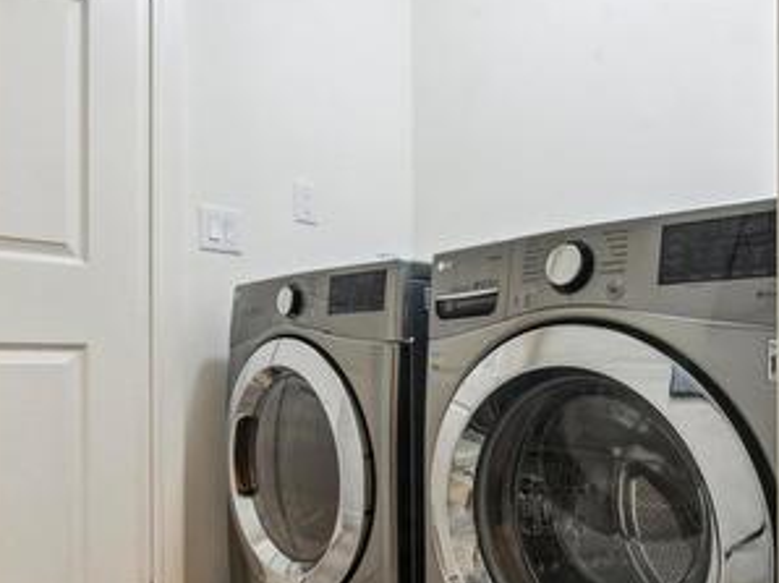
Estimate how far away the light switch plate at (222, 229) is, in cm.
160.9
